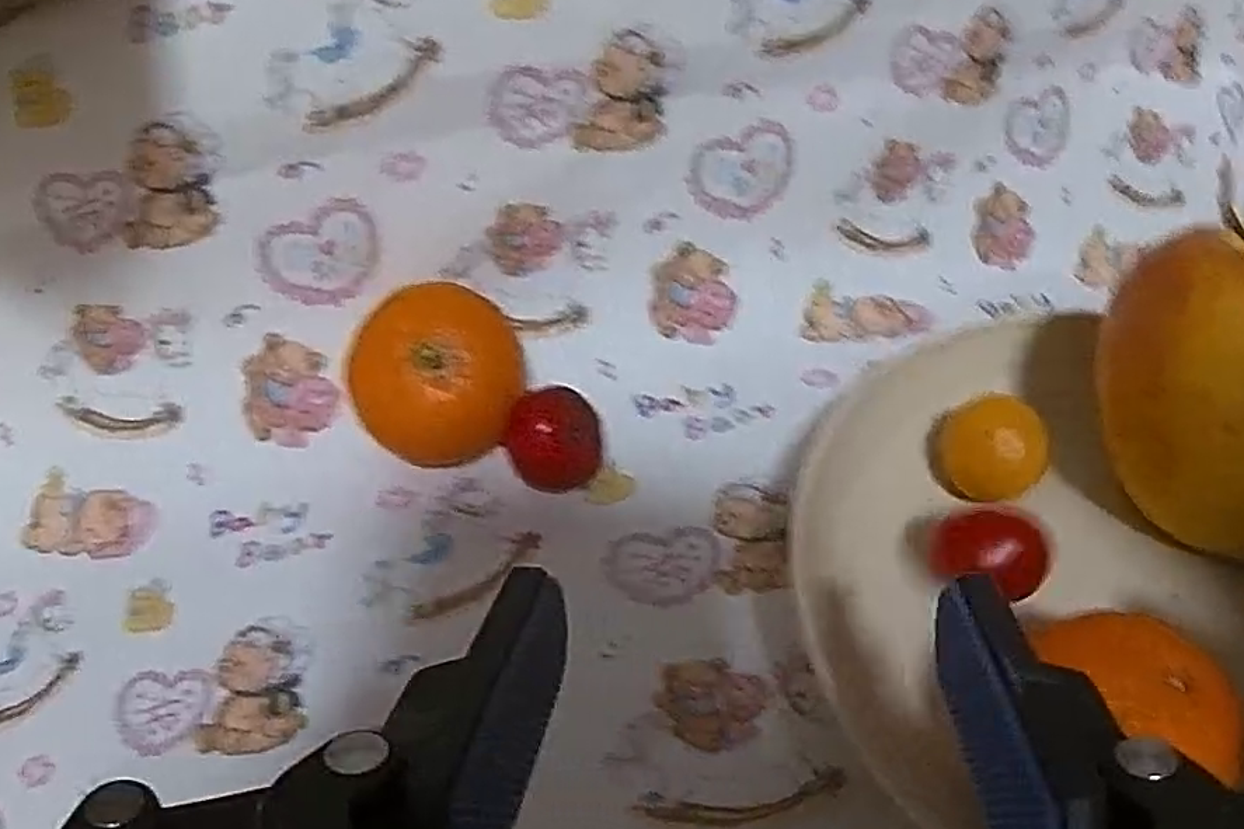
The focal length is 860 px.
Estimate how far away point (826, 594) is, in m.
0.179
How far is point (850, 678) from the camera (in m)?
0.158
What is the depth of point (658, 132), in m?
0.251
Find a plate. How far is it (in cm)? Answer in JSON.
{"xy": [868, 495], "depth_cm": 21.3}
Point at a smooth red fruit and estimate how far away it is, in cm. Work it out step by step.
Location: (556, 445)
Opposite edges: (553, 386), (553, 491)
Span in pixels = 491 - 386 = 105 px
Real span ≈ 2.7 cm
Distance = focal length × real span / span in pixels = 860 × 2.7 / 105 = 22.1 cm
